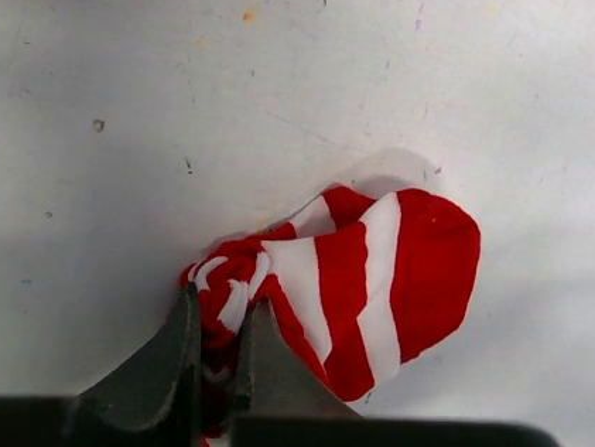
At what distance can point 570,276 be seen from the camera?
12.29 inches

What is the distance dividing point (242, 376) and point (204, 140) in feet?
0.223

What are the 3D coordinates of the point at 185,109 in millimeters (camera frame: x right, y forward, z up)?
(-27, 130, 27)

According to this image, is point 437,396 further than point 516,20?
Yes

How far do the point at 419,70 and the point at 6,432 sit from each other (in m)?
0.162

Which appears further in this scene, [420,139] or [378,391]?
[378,391]

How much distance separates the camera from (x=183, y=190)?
0.139 metres

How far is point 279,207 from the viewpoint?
6.37 inches

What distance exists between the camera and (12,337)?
127mm

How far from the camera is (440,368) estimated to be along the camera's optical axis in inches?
10.54

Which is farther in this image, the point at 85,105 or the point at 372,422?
the point at 85,105

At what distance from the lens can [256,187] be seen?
0.504 feet

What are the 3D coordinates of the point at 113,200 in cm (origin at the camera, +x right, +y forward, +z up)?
(-4.4, 12.9, 0.6)

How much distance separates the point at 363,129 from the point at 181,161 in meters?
0.060

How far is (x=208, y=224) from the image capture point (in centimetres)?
14.9

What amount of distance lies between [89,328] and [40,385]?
0.064 ft

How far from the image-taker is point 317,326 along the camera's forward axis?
0.169 metres
